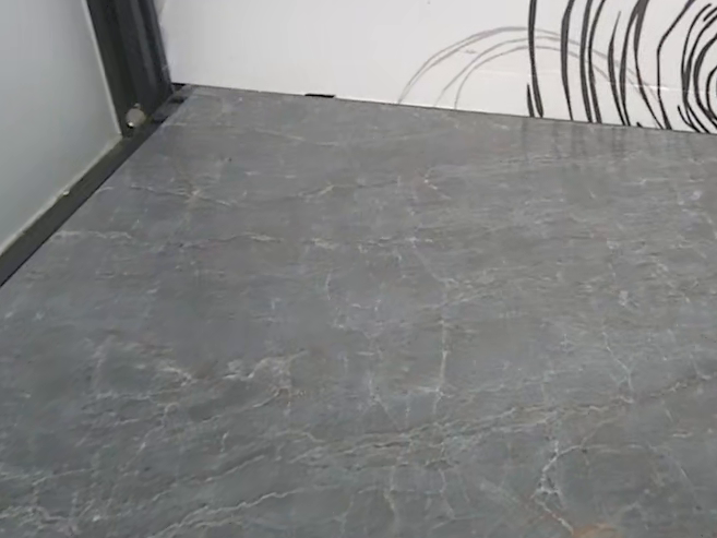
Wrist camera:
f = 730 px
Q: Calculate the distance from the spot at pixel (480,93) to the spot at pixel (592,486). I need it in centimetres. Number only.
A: 32.5
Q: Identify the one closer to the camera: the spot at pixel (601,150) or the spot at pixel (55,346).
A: spot at pixel (55,346)
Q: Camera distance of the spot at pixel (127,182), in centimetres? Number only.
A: 43.7
